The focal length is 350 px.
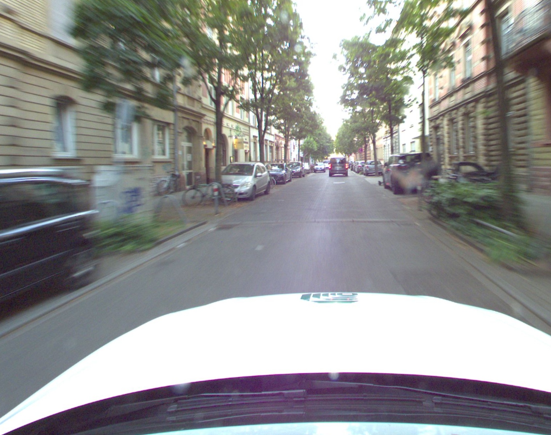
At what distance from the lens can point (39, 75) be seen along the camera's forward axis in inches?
405

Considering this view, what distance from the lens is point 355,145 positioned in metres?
61.1

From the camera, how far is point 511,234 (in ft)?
16.2

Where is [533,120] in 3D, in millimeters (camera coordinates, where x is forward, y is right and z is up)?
(10430, 8778, 3185)

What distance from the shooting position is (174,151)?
59.5 feet

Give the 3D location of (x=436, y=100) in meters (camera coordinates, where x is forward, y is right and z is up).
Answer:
(21.80, 11.11, 7.86)

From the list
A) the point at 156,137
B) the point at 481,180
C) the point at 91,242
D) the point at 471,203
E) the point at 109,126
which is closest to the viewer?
the point at 91,242

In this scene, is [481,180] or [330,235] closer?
[330,235]

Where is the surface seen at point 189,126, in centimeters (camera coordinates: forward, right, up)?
(1948, -460, 499)

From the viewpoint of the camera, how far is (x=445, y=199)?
7.42 m

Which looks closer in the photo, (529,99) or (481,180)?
(481,180)

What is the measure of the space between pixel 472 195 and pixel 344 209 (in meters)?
4.92

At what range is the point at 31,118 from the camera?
33.1 ft

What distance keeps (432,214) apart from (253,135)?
27277 mm

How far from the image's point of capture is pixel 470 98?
15119 millimetres

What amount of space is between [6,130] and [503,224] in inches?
450

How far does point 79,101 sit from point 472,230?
12.0 m

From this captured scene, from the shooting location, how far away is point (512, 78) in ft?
36.8

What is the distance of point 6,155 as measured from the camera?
9.36 m

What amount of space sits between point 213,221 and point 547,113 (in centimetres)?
1082

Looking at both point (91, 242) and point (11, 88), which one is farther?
point (11, 88)

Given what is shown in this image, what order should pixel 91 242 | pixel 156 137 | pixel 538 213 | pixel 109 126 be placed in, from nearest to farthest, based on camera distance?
pixel 91 242 → pixel 538 213 → pixel 109 126 → pixel 156 137

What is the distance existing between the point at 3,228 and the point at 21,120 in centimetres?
713
